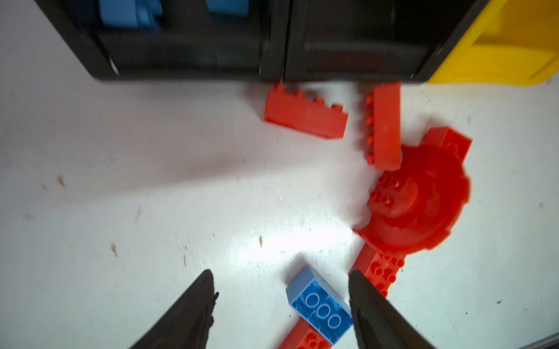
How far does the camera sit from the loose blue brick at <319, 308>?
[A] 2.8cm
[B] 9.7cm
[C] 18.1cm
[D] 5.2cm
C
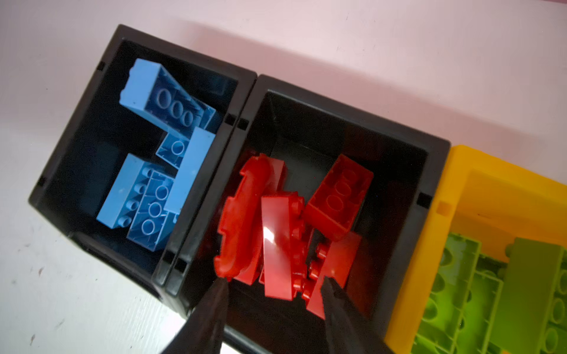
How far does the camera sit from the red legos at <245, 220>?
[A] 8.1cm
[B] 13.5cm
B
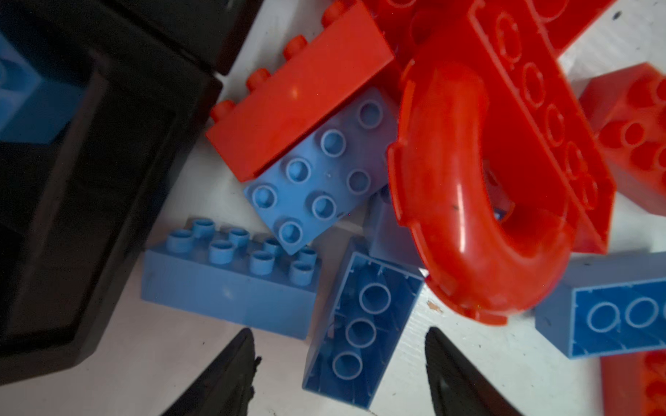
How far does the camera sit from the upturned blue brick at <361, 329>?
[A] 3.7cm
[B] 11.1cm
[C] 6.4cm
B
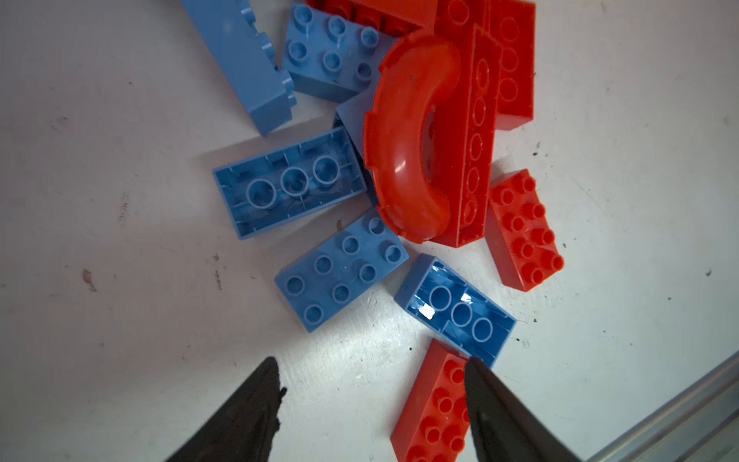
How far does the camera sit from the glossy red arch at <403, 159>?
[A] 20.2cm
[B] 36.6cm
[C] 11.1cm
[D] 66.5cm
C
